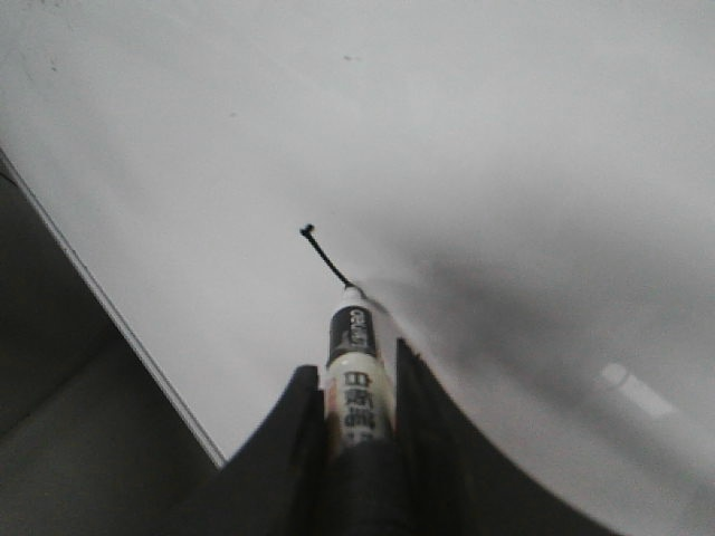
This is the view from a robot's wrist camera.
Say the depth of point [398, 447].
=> Looks like 8.3 centimetres.
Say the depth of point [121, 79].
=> Looks like 27.5 centimetres.
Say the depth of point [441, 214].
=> Looks like 15.8 centimetres.
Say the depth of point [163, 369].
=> Looks like 39.2 centimetres.
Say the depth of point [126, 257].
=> Looks like 36.4 centimetres.
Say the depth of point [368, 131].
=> Looks like 16.7 centimetres.
